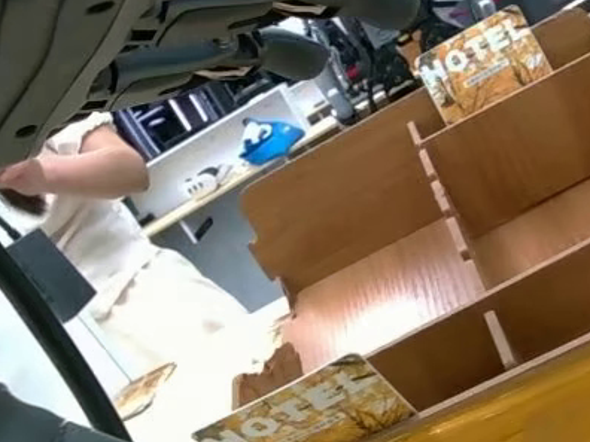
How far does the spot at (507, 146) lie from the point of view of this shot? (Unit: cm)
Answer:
31.2 centimeters
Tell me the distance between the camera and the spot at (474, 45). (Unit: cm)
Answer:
33.0 centimeters
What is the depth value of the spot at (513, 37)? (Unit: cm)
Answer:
32.2 centimeters
